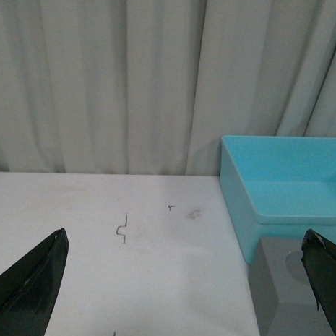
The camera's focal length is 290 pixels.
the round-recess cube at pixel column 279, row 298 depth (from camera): 11 inches
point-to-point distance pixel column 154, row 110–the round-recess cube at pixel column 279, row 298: 14 inches
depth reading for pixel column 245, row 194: 16 inches
